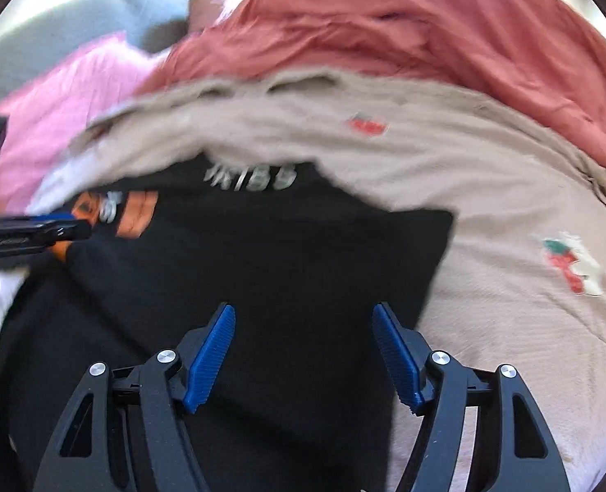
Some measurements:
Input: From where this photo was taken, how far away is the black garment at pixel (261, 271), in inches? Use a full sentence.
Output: In this image, the depth of the black garment at pixel (261, 271) is roughly 6.6 in.
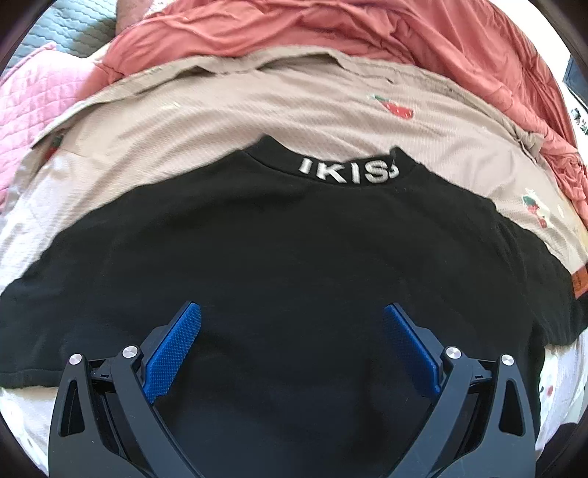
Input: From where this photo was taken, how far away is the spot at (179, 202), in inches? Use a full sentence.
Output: In this image, the depth of the spot at (179, 202) is roughly 6.0 in.
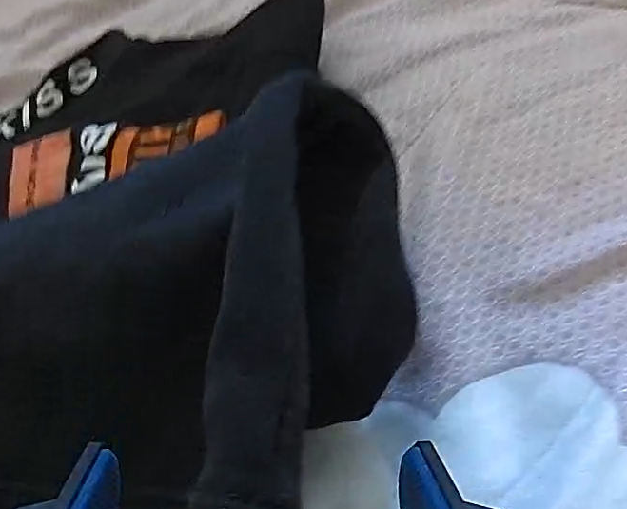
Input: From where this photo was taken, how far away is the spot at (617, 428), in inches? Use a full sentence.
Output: In this image, the depth of the spot at (617, 428) is roughly 5.3 in.
